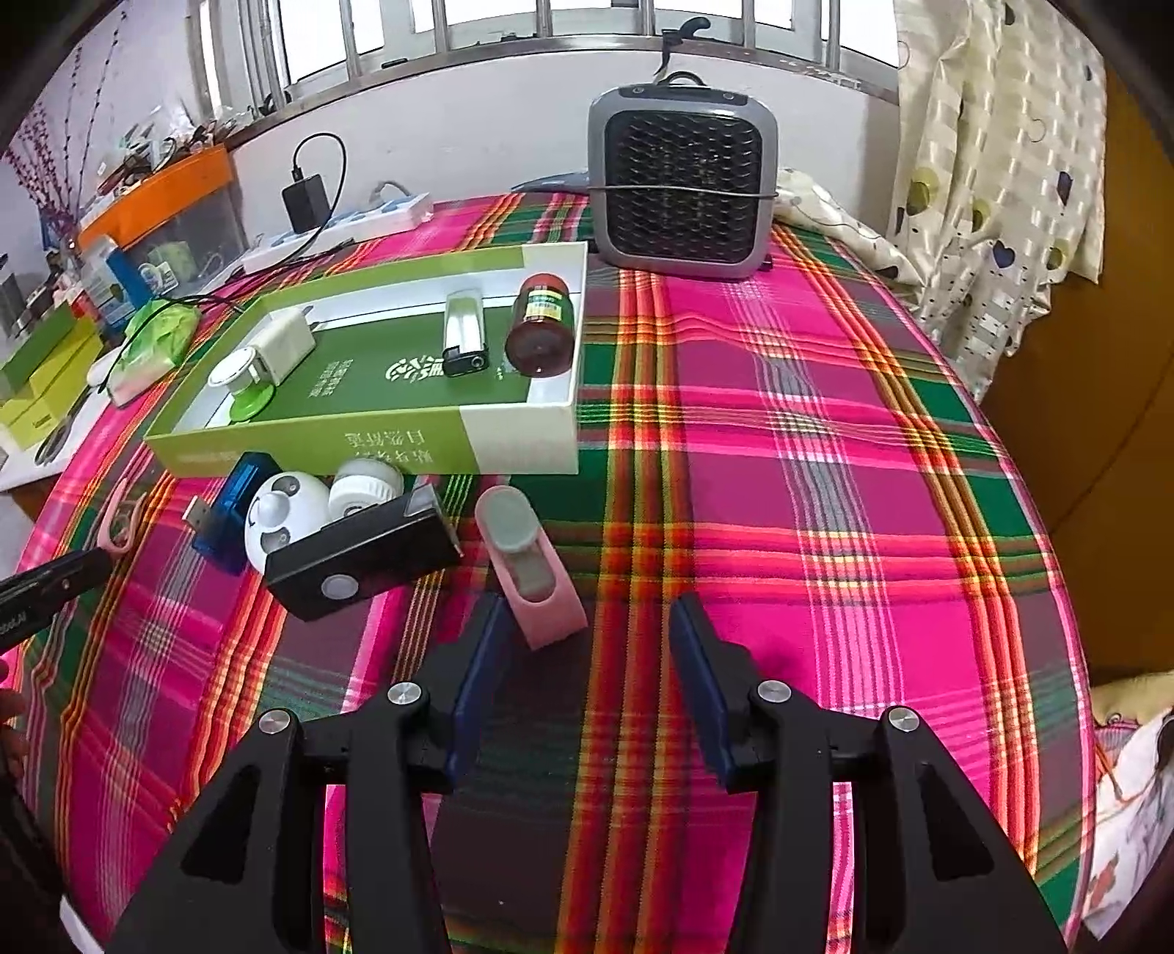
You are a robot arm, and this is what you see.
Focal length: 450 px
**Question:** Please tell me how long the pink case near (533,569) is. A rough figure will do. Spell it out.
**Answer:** two inches

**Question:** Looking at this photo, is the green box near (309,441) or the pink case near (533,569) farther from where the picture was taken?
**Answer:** the green box

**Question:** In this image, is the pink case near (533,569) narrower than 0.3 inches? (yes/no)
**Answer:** no

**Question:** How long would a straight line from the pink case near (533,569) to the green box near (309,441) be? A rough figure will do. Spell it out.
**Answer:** four inches

